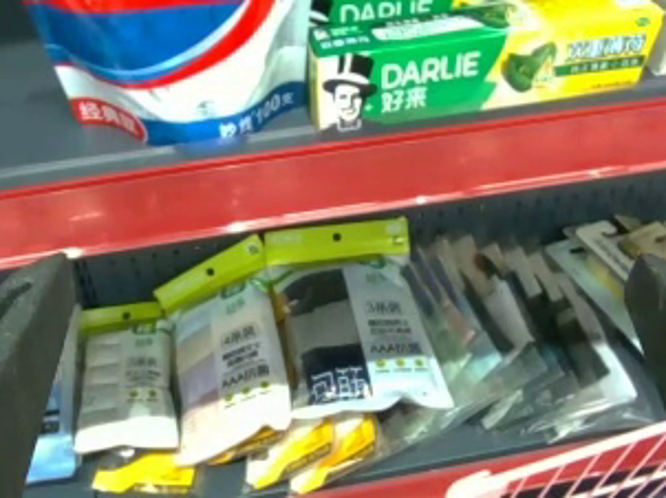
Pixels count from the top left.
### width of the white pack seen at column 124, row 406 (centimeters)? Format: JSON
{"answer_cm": 8.2}

